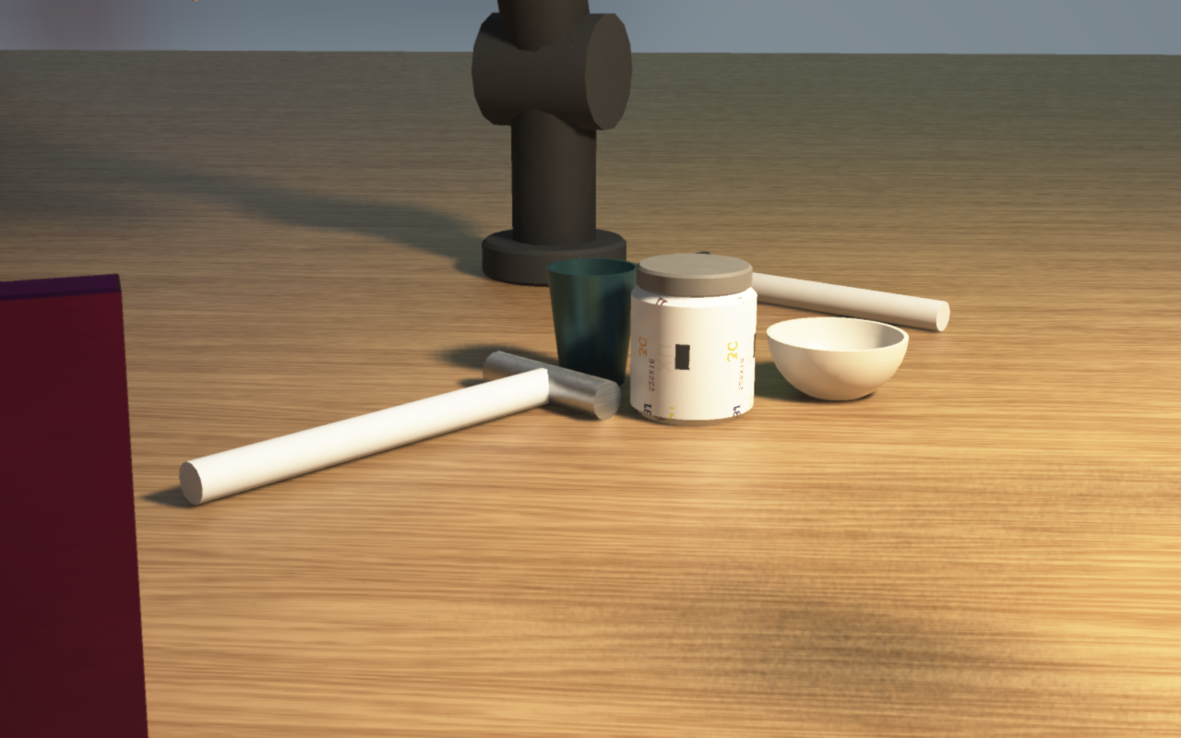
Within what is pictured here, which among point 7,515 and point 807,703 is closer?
point 7,515

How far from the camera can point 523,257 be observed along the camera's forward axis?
1348 millimetres

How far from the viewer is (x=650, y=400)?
94.0 centimetres

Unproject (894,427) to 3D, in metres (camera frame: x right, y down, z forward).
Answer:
(0.199, 0.038, 0.936)

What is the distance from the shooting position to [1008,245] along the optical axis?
5.125 feet

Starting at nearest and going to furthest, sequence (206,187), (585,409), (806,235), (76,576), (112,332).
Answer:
(112,332)
(76,576)
(585,409)
(806,235)
(206,187)

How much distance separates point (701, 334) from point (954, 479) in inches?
7.24

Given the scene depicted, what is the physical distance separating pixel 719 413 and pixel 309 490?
27.3 centimetres

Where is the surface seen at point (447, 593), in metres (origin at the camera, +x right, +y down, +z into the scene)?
(-0.069, 0.108, 0.685)

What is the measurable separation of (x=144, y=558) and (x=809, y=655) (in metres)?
0.34

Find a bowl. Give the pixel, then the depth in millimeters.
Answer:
(836, 365), 962 millimeters

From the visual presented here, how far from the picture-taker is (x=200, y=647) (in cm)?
63.0

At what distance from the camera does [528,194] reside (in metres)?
1.36

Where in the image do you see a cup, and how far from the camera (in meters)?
[592,315], 0.999 meters

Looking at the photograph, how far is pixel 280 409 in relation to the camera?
38.37 inches

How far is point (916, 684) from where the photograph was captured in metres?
0.60

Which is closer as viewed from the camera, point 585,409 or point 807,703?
point 807,703

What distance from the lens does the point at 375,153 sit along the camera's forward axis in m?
2.36

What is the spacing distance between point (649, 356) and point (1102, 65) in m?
4.20
